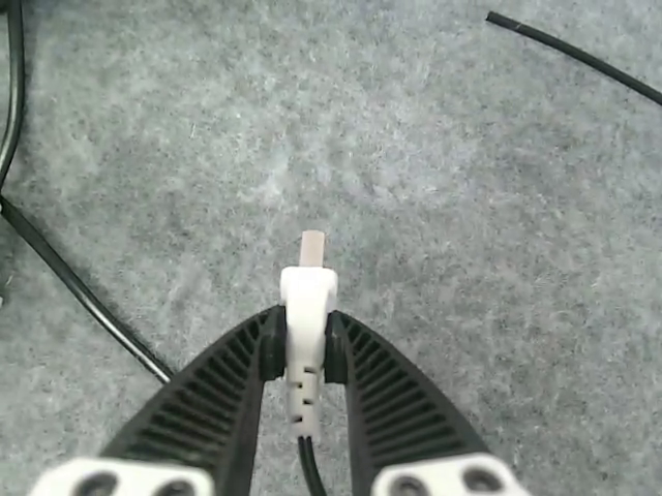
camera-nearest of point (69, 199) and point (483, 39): Point (69, 199).
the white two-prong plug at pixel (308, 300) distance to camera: 13.2 cm.
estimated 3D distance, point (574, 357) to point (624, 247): 5.5 cm.
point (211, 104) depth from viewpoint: 19.4 cm.
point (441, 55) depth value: 21.1 cm.
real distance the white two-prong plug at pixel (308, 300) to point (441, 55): 14.0 cm.
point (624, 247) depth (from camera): 20.9 cm.
